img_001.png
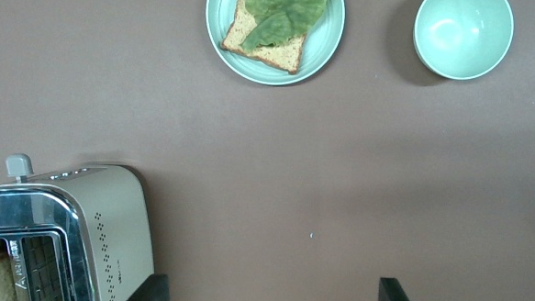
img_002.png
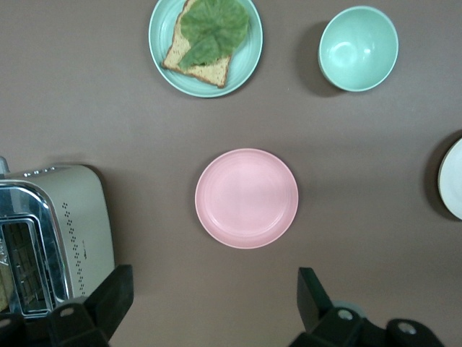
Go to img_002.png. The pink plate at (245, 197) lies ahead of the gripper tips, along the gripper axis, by 15.4 inches.
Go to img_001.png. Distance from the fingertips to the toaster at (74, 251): 12.9 inches.
